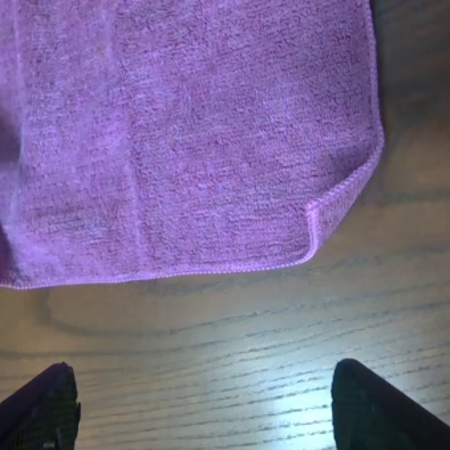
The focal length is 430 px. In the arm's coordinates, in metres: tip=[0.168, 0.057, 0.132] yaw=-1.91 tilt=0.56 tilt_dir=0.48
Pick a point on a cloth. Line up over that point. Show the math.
Cloth: pixel (177, 138)
Spot straight below the gripper: (315, 289)
Gap right in the image ≈ -0.082 m
Gap up in the image ≈ 0.085 m
Image right, in the arm's axes = (cos(yaw), sin(yaw)) = (cos(-1.91), sin(-1.91)) = (-0.333, -0.943)
Image up, in the arm's axes = (-sin(yaw), cos(yaw)) = (0.943, -0.333)
Move = gap right × image right + gap up × image up = -0.082 × (-0.333, -0.943) + 0.085 × (0.943, -0.333) = (0.107, 0.049) m
Goal = tip + move = (0.168, 0.057) + (0.107, 0.049) = (0.275, 0.106) m
Length of the move = √(0.107² + 0.049²) = 0.118 m
Already lined up (within 0.02 m)? 0.118 ≥ 0.02, so no
